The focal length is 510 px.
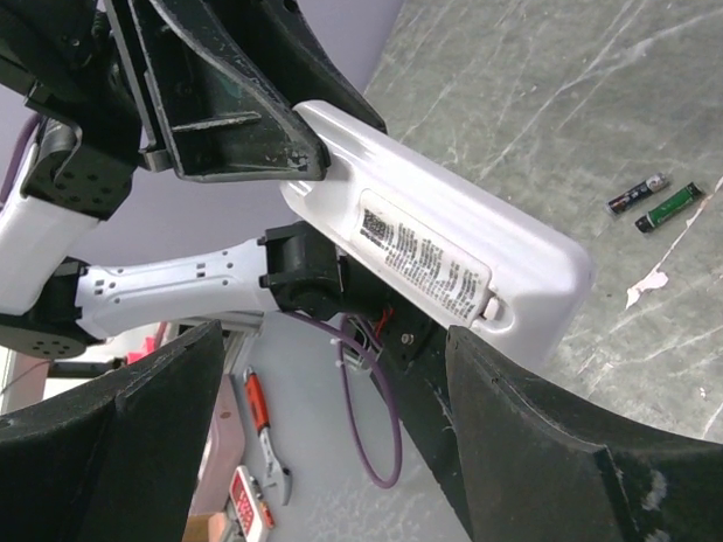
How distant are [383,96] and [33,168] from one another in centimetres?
46.2

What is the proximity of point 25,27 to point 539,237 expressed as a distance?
0.863 feet

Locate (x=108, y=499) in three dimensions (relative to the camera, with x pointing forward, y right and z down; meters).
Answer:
(0.079, -0.040, 0.036)

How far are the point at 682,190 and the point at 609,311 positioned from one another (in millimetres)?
93

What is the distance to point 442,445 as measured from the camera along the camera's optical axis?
0.46m

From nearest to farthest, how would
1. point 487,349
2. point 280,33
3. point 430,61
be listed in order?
point 487,349, point 280,33, point 430,61

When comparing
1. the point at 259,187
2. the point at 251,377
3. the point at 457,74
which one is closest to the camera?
the point at 457,74

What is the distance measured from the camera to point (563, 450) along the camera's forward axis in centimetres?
6.6

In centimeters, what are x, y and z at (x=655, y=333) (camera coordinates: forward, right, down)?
(33.2, 19.2, 4.1)

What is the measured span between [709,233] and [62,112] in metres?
0.40

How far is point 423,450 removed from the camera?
18.99 inches

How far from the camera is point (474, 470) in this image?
0.366 ft

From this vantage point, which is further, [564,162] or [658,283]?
[564,162]

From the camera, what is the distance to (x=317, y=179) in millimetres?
186

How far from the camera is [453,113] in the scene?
21.62 inches

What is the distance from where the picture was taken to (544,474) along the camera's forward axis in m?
0.07

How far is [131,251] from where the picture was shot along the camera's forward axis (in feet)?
2.47

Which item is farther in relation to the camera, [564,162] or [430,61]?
[430,61]

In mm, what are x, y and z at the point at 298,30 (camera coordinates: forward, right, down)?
(213, -27, -102)

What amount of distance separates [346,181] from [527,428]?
12.3 cm

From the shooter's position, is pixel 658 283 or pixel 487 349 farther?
pixel 658 283

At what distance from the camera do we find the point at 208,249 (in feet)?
2.62

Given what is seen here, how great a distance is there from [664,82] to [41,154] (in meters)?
0.42
